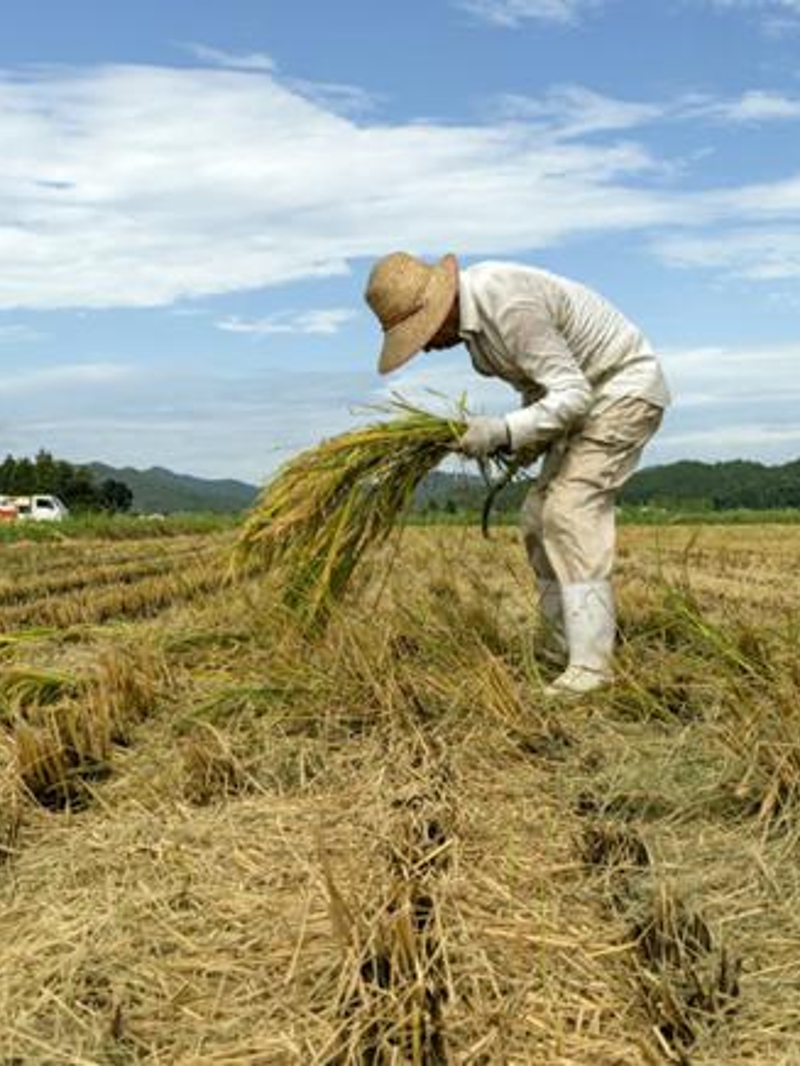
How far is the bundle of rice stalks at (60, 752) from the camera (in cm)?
337.7
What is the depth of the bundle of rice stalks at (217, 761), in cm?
330.8
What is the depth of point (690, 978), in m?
2.100
